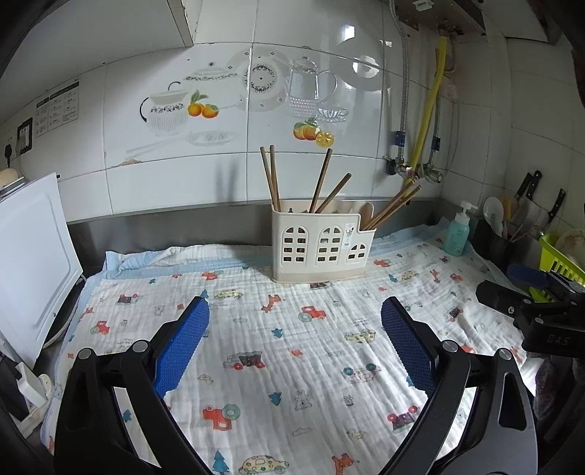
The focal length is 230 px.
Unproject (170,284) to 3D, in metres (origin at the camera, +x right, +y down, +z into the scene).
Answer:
(-0.239, 0.092, 0.378)

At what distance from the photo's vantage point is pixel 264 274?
0.438m

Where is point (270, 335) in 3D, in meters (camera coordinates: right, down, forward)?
(-0.037, 0.144, 0.305)

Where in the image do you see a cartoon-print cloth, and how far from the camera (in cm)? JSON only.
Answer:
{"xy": [285, 346], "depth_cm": 28.8}

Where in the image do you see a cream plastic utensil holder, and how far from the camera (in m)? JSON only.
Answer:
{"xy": [321, 243], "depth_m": 0.389}

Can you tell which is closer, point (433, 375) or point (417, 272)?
point (433, 375)

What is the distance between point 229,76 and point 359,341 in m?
0.530

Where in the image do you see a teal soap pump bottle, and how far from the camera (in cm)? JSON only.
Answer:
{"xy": [456, 234], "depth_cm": 52.1}

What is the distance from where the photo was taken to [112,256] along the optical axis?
389 mm

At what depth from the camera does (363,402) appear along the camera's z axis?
0.209 m

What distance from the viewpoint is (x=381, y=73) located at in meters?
0.433

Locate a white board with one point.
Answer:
(33, 263)

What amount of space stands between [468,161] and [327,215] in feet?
1.876

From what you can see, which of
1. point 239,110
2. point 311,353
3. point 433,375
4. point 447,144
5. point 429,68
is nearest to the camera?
point 433,375

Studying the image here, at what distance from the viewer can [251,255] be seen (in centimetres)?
48.3

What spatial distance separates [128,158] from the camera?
35.8cm

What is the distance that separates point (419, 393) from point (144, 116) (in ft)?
2.168

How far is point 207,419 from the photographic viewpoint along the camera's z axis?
17.5cm

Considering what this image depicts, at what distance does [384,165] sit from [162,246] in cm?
58.9

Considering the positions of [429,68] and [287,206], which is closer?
[287,206]

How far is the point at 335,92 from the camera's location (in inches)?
17.01
